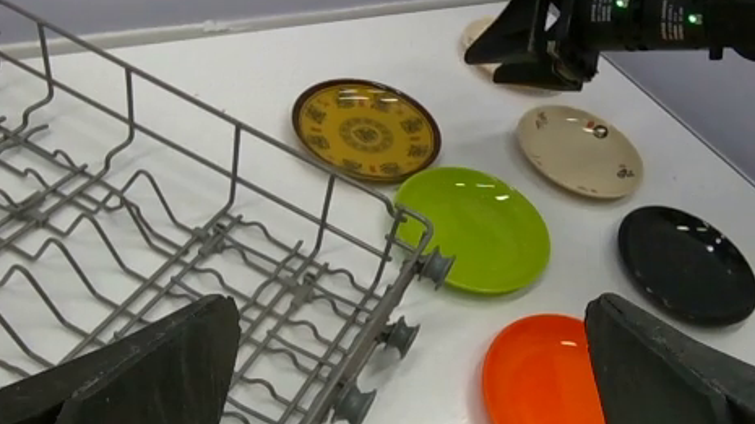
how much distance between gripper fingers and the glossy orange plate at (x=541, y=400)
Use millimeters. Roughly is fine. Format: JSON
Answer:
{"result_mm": 365}
